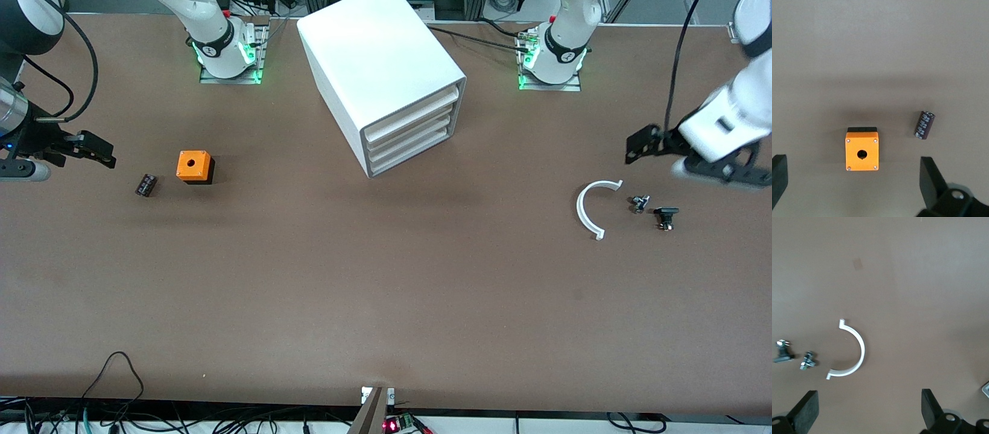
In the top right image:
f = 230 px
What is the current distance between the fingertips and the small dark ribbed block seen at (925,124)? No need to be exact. ~38 cm.
